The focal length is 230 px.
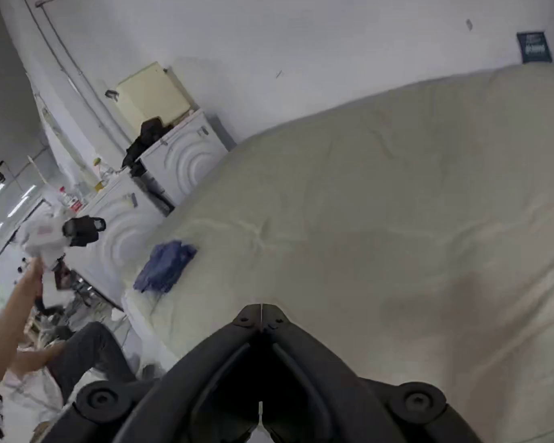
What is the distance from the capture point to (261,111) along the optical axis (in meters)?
1.31

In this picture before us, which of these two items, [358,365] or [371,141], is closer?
[358,365]

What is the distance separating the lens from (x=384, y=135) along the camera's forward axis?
0.56 metres

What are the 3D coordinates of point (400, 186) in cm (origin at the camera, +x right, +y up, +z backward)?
(23.9, 6.5, -40.0)

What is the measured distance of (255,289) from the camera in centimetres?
41.8

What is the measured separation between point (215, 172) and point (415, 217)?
103.2cm

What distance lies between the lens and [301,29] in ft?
2.69

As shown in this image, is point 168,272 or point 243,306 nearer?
point 243,306

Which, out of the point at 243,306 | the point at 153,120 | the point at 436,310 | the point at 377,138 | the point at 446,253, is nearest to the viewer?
the point at 436,310

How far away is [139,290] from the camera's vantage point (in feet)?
2.10

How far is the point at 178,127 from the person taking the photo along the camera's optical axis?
1244 mm

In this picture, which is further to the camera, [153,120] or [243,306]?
[153,120]

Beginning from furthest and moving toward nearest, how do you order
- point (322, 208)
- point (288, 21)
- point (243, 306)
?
point (288, 21) > point (322, 208) > point (243, 306)

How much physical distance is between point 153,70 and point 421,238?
174.0 centimetres

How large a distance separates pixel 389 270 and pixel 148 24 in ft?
6.41

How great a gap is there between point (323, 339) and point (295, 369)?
0.25 m

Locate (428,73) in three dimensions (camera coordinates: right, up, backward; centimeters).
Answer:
(66.9, 61.6, -70.8)

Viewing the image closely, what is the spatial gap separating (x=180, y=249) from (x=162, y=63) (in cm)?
153.3

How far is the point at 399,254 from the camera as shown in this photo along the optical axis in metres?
0.31

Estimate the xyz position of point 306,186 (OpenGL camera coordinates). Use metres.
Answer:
(0.076, 0.088, -0.579)

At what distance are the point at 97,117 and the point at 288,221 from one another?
2.12 meters

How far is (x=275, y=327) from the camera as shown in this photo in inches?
3.47

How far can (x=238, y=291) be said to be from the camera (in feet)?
1.43
